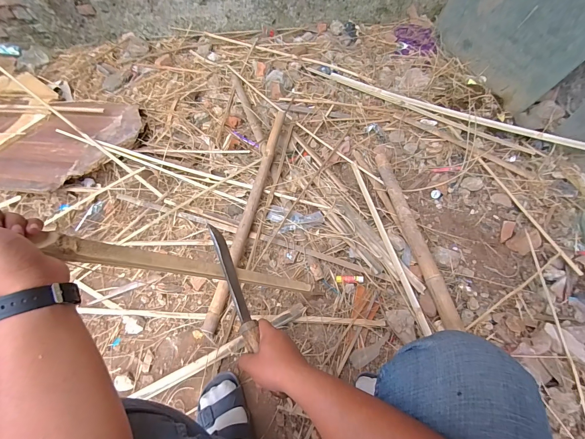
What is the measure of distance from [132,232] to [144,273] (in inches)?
6.21

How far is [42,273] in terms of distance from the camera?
0.28 m

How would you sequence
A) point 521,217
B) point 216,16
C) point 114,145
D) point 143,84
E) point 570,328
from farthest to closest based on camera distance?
point 216,16 > point 143,84 > point 114,145 > point 521,217 > point 570,328

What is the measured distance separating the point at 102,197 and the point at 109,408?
35.77 inches

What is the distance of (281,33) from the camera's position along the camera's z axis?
53.80 inches

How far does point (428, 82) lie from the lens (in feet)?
3.61

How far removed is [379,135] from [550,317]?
0.71 meters

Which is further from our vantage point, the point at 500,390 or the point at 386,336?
the point at 386,336

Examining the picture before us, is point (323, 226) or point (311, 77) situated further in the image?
point (311, 77)

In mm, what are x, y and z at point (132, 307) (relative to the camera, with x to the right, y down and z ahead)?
(-448, 246, 795)

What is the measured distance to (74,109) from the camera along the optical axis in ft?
3.43

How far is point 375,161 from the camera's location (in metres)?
0.97

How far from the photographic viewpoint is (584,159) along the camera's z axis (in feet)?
2.85

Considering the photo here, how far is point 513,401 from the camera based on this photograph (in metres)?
0.29

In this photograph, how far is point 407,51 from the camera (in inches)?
49.19

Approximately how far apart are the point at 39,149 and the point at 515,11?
1.74 metres

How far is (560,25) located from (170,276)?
1.40m

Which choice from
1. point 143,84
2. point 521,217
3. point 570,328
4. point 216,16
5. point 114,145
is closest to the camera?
point 570,328

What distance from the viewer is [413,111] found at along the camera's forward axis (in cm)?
106.0

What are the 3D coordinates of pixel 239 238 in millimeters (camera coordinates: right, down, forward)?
(-152, 56, 817)

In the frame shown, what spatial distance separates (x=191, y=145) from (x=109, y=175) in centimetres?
31.5

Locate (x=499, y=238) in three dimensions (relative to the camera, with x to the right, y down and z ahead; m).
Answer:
(0.617, 0.055, 0.847)

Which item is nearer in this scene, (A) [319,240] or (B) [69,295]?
(B) [69,295]
